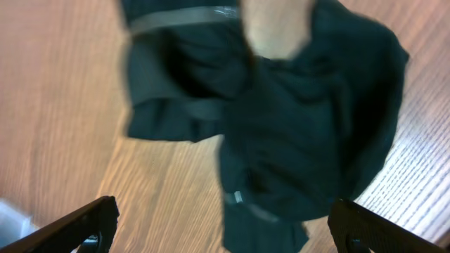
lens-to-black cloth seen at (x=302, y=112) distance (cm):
22
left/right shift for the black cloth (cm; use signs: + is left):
-8
